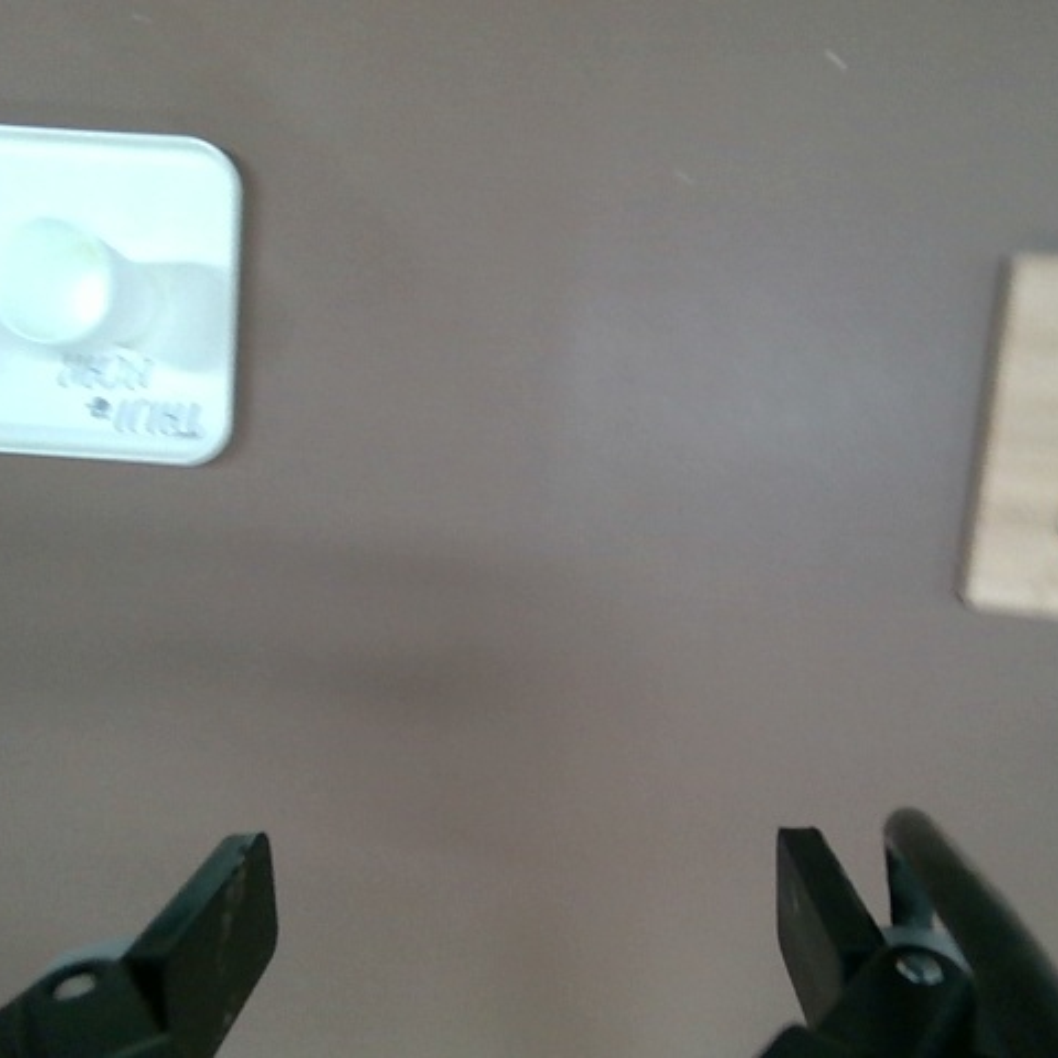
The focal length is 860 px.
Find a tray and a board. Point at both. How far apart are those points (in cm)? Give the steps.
Tray: at (159, 422), depth ≈ 59.4 cm
Board: at (1017, 554), depth ≈ 58.5 cm
Offset across the image ≈ 60.3 cm
Depth offset = 59.4 - 58.5 = 0.9 cm
Distance = √(offset across the image² + depth offset²) = √(60.3² + 0.9²) = 60.3 cm
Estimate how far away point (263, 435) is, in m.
0.596
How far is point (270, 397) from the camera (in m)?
0.594
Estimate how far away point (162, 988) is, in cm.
11.2
